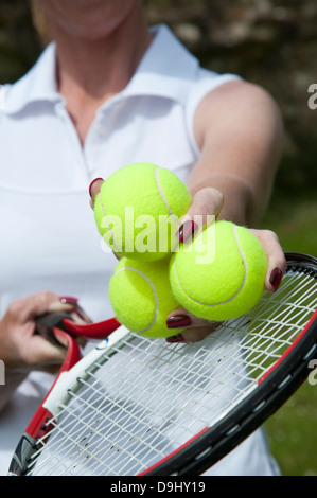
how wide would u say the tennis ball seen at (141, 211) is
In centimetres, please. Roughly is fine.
7
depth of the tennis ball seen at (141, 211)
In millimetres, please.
748
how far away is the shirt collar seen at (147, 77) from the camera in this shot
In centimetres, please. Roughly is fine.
103
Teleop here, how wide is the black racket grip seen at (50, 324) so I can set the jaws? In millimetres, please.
29
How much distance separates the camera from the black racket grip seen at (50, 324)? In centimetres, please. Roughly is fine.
91
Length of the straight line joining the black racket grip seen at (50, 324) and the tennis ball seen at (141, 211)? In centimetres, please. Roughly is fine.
21
